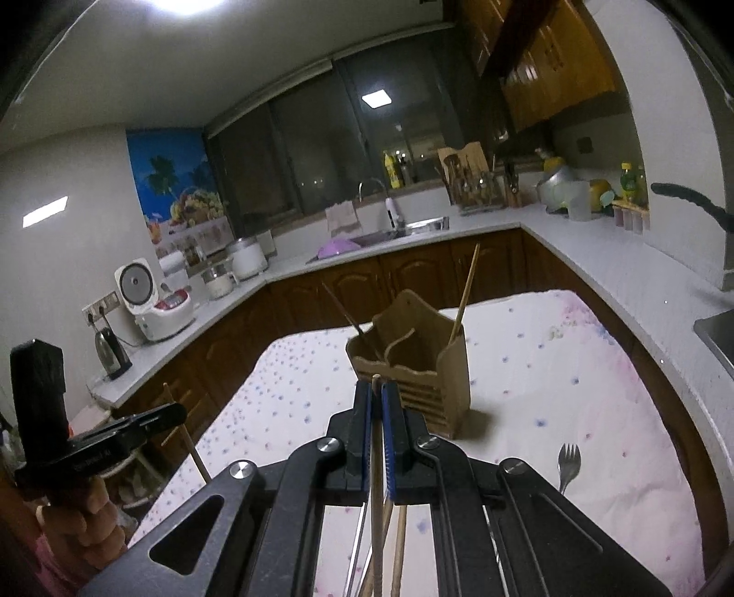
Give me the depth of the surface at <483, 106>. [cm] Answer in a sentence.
From the lens, the surface at <483, 106> is about 142.1 cm away.
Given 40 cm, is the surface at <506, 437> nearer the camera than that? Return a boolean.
True
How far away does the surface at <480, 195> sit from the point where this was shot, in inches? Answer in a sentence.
From the lens, the surface at <480, 195> is about 56.7 in away.
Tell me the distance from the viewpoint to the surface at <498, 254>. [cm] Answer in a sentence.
From the lens, the surface at <498, 254> is about 121.7 cm away.
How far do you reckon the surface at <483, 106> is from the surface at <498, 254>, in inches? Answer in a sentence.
As the crow flies, the surface at <483, 106> to the surface at <498, 254> is 45.6 in.
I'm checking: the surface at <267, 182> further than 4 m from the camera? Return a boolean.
False
